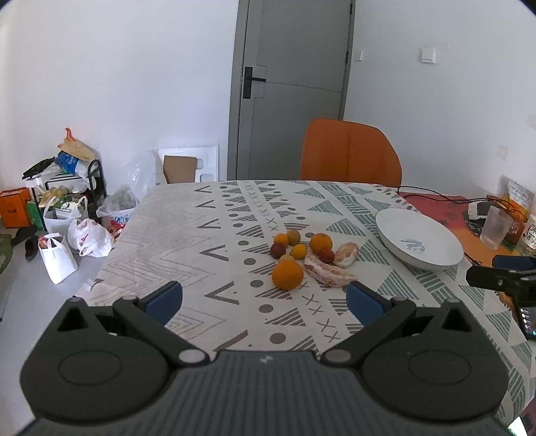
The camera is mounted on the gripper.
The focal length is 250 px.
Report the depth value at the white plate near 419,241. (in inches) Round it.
18
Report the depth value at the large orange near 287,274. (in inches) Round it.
13
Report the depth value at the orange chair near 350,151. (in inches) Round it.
38
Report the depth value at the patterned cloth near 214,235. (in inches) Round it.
17
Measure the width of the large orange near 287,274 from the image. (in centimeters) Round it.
4
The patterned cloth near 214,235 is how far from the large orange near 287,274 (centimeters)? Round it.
16
